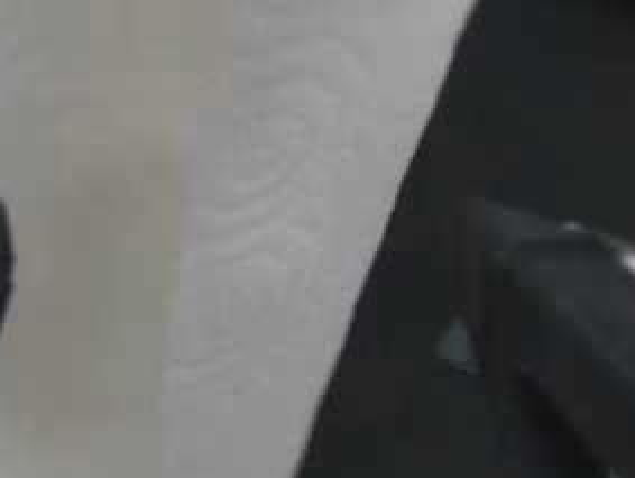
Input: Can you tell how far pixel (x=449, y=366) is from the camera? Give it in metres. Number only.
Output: 0.451
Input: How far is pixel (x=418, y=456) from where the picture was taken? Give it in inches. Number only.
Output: 16.6
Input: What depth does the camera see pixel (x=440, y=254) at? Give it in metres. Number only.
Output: 0.486
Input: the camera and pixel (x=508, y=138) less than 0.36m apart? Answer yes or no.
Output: No
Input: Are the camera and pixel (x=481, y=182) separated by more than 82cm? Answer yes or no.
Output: No
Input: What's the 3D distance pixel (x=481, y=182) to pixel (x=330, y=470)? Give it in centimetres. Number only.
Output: 14.9
